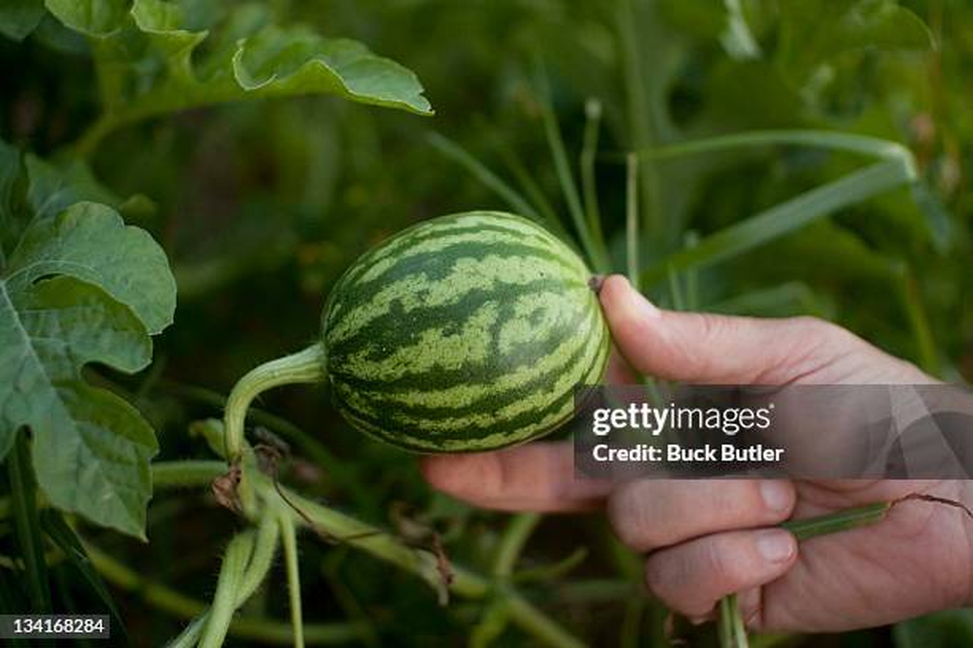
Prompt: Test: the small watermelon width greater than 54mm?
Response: Yes.

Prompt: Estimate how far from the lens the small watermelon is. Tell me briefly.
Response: The distance from the camera to the small watermelon is 451mm.

